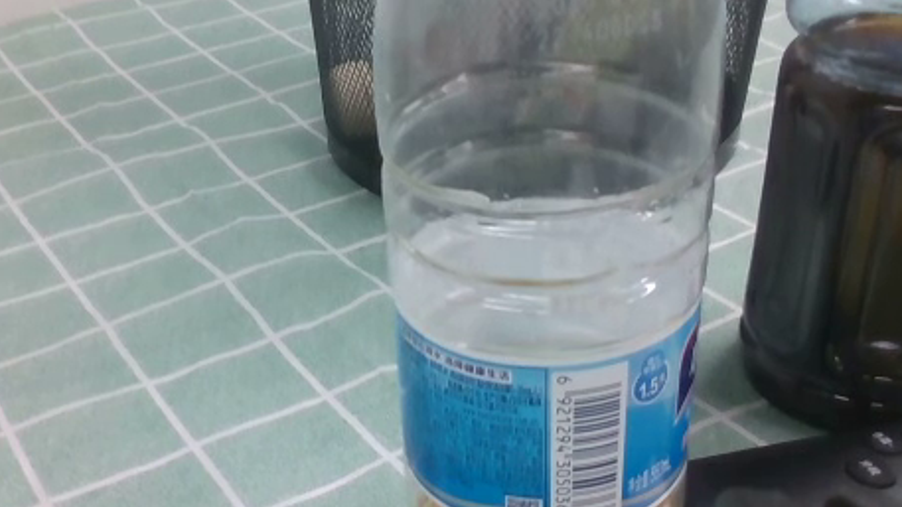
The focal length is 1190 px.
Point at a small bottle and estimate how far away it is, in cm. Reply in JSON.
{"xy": [551, 34], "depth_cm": 20.0}
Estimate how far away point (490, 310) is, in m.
0.22
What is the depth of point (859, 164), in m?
0.32
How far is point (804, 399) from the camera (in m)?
0.35
